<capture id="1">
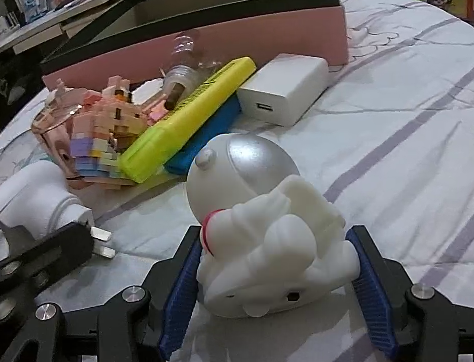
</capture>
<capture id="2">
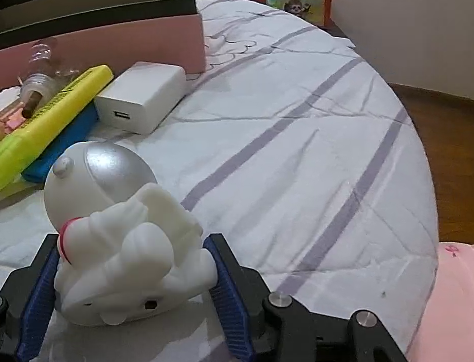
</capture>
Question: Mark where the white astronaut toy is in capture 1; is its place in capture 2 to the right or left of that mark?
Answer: left

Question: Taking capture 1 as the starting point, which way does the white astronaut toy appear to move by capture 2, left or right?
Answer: left

